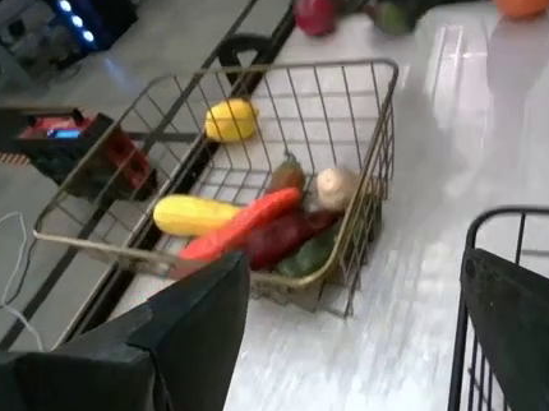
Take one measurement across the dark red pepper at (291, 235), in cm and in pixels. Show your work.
True size ≈ 3.1 cm
Edge pixels: (279, 218), (299, 246)
Size in pixels = sqrt((299 - 279)^2 + (246 - 218)^2) = 34 px
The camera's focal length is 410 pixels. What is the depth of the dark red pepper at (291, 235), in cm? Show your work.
Distance from the camera = focal length * true size / size in pixels = 410 * 3.1 / 34 = 37.4 cm
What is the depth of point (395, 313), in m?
0.344
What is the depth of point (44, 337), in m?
1.563
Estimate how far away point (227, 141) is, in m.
0.541
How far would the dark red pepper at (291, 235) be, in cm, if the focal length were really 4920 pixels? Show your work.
Distance from the camera = focal length * true size / size in pixels = 4920 * 3.1 / 34 = 448.6 cm
